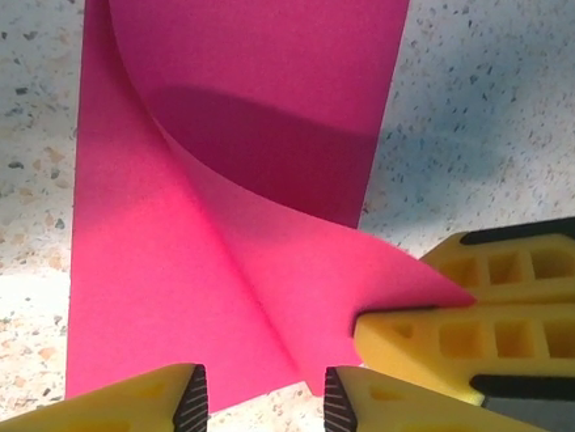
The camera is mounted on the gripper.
### In this picture, how far from the camera is pixel x=288, y=189? (in metres) Roughly is fine. Leave out the unit.
0.15

### In this picture, how far from the camera is pixel x=163, y=261? (in metres) Roughly is fine. Leave out the unit.
0.14

### In this picture, how far from the camera is pixel x=245, y=312? (in metres) Roughly is fine. Leave out the unit.
0.16

